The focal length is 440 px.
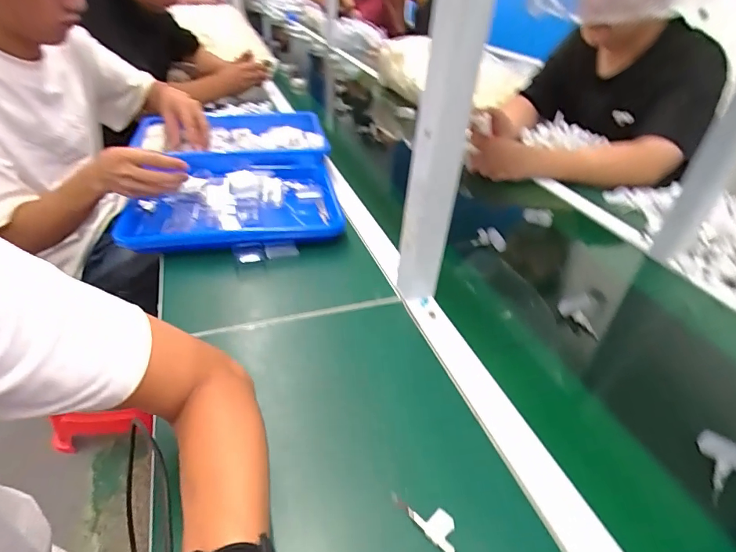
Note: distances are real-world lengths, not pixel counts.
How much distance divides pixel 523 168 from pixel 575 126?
20.0cm

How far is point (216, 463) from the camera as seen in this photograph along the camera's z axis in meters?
0.282

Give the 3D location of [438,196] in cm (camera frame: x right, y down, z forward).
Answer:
(7.6, -8.6, 47.9)

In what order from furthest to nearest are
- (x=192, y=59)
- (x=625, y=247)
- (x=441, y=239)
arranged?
(x=625, y=247) → (x=192, y=59) → (x=441, y=239)

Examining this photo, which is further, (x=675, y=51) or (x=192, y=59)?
(x=192, y=59)

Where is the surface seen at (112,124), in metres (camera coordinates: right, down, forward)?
(-0.609, -0.360, 1.035)

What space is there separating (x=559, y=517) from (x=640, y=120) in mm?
931

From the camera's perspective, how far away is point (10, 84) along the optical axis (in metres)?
0.711

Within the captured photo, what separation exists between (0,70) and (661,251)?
107.4cm

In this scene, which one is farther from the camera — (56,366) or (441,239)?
(441,239)

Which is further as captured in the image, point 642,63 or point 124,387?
point 642,63

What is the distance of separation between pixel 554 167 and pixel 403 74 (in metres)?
0.707

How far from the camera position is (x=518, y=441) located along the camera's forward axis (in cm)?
39.9

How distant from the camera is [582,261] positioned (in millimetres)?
1894

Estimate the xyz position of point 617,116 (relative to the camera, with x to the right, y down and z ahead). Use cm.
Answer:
(57.4, -36.8, 103.2)

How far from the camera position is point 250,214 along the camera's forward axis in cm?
70.8

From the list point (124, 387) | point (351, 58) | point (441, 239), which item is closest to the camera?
point (124, 387)

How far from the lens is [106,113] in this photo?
101.7cm

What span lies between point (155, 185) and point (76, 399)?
45.3 cm

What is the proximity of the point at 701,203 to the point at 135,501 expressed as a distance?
2.604 feet

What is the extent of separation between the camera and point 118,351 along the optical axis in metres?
0.262

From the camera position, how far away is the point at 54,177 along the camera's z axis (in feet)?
2.669

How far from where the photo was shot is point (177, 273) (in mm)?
609
